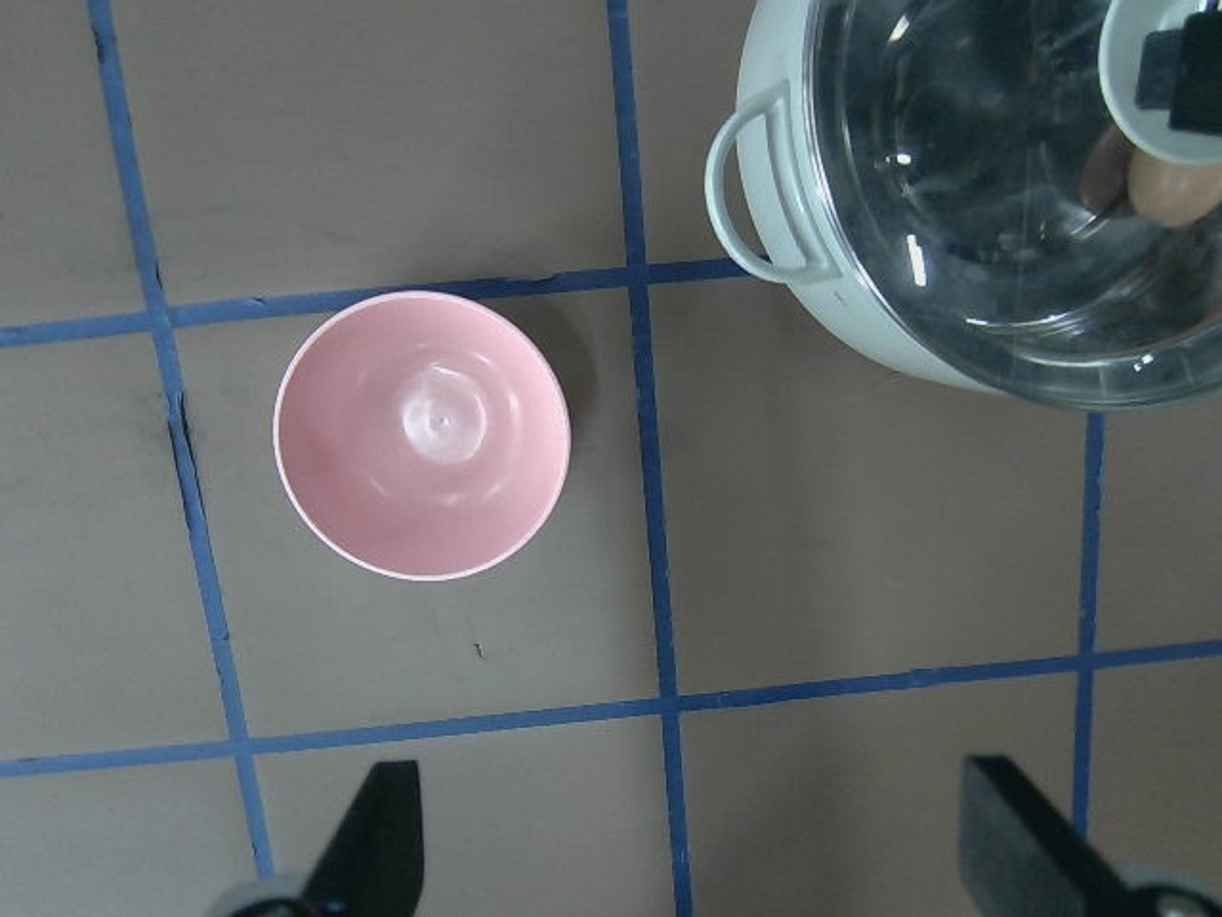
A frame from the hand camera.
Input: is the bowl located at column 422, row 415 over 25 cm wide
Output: no
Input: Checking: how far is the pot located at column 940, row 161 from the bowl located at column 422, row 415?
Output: Estimated: 27.4 cm.
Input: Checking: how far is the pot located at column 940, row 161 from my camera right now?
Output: The camera is 40.2 cm from the pot located at column 940, row 161.
